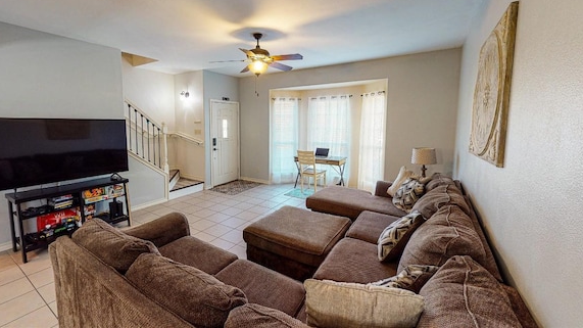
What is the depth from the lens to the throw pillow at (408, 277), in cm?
127.5
